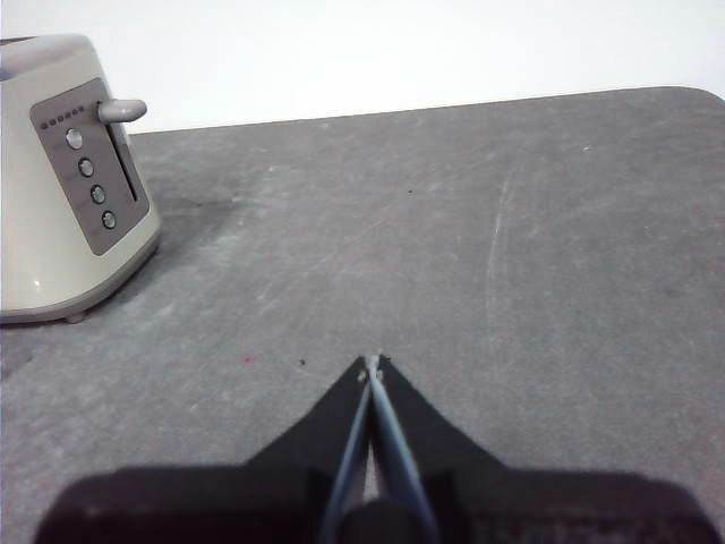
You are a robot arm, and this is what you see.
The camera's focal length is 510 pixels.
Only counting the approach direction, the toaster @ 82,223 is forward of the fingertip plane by 10 inches.
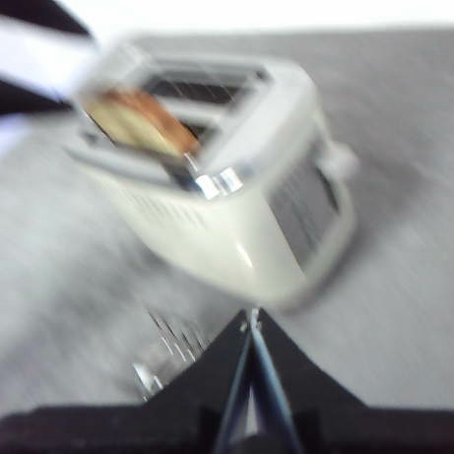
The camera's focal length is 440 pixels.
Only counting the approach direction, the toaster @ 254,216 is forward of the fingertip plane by 8 inches.
